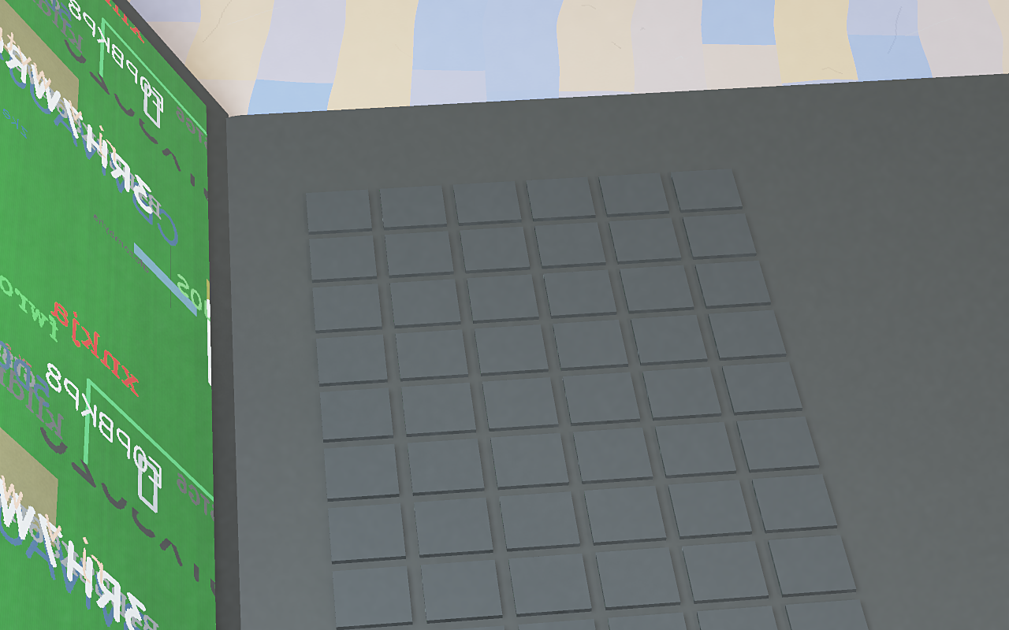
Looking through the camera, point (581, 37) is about 26.9 in away.
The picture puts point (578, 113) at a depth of 24.9 in.
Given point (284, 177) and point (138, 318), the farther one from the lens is point (284, 177).
